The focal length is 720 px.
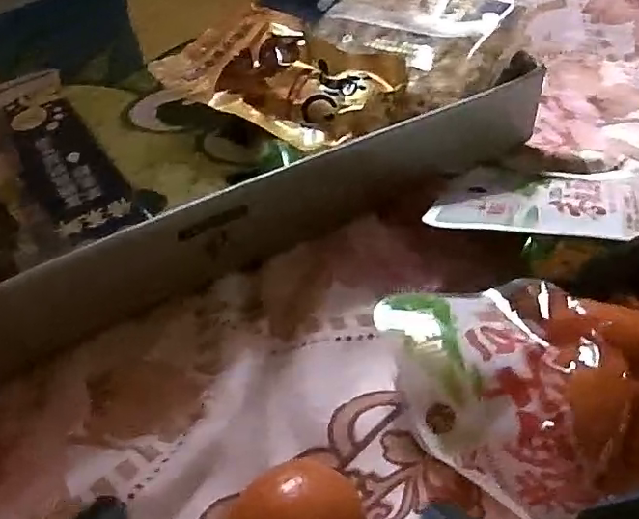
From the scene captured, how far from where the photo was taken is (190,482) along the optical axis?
173 millimetres

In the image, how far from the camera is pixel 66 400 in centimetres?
19.3

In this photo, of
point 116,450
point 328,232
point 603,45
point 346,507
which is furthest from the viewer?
point 603,45

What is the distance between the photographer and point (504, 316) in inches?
7.38

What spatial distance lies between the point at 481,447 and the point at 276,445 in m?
0.05

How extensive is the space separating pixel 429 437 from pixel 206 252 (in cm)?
8.9

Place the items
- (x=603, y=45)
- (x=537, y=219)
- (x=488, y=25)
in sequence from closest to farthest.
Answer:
(x=537, y=219) → (x=488, y=25) → (x=603, y=45)

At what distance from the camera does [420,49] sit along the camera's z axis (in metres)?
0.29

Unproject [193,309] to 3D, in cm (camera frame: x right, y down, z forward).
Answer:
(-3.9, 1.5, 22.2)

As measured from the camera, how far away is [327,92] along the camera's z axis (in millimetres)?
273

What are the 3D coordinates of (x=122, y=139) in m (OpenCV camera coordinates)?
(-0.084, -0.053, 0.299)

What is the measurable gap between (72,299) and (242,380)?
54 mm

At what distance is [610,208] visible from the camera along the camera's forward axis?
0.23 meters

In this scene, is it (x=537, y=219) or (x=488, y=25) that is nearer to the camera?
(x=537, y=219)

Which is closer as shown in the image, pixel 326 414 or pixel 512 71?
pixel 326 414

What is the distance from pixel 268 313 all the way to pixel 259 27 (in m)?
0.14

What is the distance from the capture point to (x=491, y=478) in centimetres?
16.9

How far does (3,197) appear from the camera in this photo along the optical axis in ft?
0.82

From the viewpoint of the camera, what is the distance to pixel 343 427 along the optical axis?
18.9 cm

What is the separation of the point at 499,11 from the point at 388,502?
0.701 ft

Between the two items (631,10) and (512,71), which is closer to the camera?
(512,71)

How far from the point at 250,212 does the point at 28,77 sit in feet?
0.61

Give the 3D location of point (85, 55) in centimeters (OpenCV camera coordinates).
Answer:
(-12.8, -11.6, 37.3)
